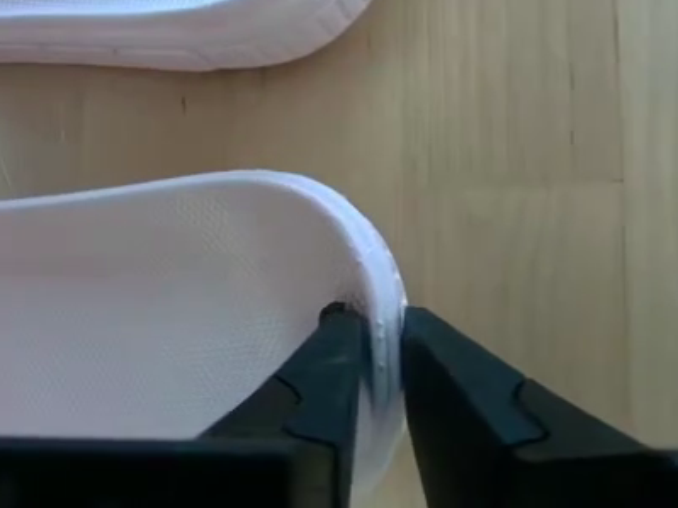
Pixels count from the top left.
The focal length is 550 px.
To center the gripper on the soft pale pink slide located at (90, 315), go left or right? Return JSON. Answer: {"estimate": "left"}
How much reach is still needed along the approach axis to get level with the soft pale pink slide located at (90, 315)? Report lengths in meters. Return JSON. Answer: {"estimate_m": 0.027}
